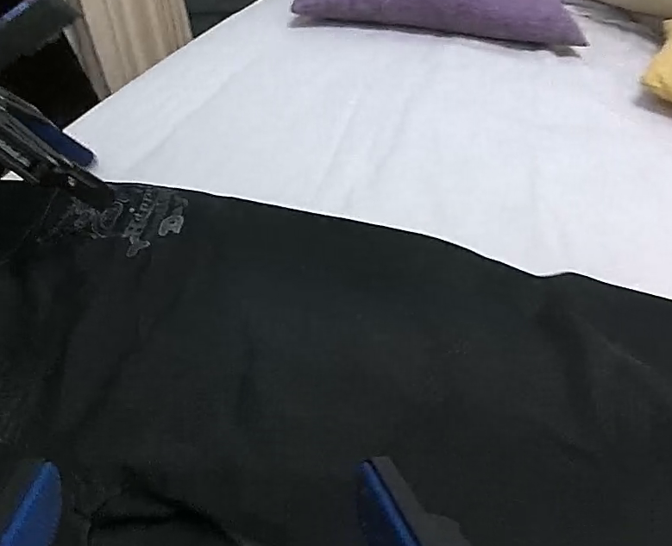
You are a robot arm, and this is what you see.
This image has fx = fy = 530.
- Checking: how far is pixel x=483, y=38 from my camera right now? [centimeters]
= 70
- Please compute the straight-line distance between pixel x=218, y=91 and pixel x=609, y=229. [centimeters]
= 40
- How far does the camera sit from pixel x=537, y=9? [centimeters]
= 68
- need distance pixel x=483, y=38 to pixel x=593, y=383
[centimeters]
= 60
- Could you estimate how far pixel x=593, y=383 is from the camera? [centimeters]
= 25
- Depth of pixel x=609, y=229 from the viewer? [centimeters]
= 38
